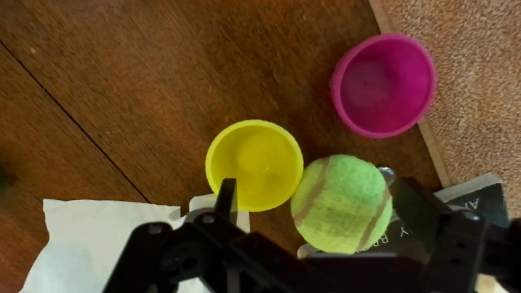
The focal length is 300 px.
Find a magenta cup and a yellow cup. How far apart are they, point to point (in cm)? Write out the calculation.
Magenta cup: pixel (384, 86), depth ~ 20.1 cm
Yellow cup: pixel (261, 158), depth ~ 21.2 cm
Difference in the image plane ~ 9.7 cm
Depth difference = 21.2 - 20.1 = 1.1 cm
Distance = sqrt(difference in the image plane**2 + depth difference**2) = sqrt(9.7**2 + 1.1**2) = 9.8 cm
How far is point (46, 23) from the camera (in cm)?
18.1
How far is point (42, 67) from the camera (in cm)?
18.9
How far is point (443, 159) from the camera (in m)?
0.22
